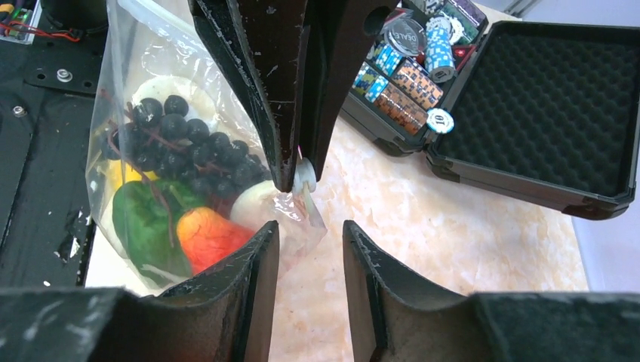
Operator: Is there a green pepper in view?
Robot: Yes
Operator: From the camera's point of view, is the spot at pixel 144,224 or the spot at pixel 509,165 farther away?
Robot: the spot at pixel 509,165
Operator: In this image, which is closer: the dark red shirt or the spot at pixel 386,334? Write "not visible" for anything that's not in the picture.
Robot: not visible
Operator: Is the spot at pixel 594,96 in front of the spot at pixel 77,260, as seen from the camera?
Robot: No
